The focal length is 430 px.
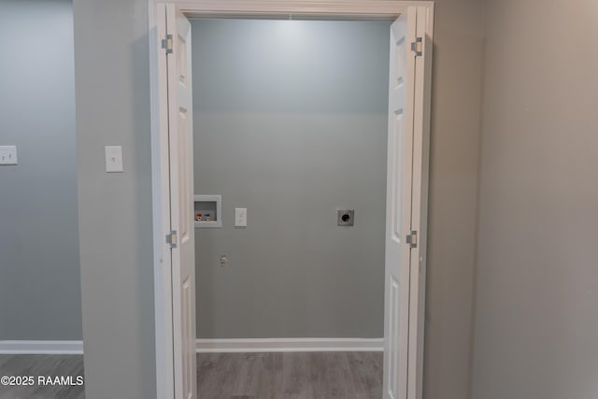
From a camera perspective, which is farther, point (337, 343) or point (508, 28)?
point (337, 343)

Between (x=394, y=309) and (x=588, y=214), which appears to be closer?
(x=588, y=214)

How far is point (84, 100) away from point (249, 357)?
2065 mm

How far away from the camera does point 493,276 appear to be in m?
1.99

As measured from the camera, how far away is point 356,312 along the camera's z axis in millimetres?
3258

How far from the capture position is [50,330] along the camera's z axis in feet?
10.2

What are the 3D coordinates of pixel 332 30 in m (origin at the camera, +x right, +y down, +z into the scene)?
(0.24, -1.22, 3.11)

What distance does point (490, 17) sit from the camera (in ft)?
6.61

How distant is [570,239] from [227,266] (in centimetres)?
230

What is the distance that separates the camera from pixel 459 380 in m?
2.19

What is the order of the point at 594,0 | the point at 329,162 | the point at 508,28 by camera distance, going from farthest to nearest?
the point at 329,162
the point at 508,28
the point at 594,0

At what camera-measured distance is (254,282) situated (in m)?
3.22

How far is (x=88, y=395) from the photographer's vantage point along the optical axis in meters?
2.20

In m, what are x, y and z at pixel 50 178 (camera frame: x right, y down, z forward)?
(-1.74, -0.14, 3.02)

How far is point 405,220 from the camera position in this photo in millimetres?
1920

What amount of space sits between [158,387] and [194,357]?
24 centimetres

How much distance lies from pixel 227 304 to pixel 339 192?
1.19 meters

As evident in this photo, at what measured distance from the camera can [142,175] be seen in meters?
2.13

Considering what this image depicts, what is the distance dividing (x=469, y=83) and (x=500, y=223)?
70 cm

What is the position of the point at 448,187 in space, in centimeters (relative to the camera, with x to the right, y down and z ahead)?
(74, -6, 214)

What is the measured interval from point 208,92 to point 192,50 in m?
0.31

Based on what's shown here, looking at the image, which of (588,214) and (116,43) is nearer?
(588,214)

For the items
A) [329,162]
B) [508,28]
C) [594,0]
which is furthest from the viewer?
[329,162]
